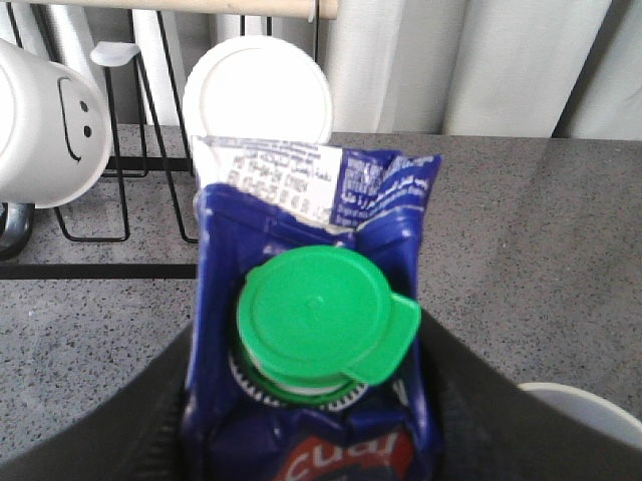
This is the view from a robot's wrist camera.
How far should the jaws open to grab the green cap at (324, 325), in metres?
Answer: ~0.03 metres.
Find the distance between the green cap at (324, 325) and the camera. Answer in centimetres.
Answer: ~8 centimetres.
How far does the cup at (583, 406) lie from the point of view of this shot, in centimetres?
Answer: ~20 centimetres.
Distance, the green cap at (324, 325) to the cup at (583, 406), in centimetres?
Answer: ~16 centimetres.
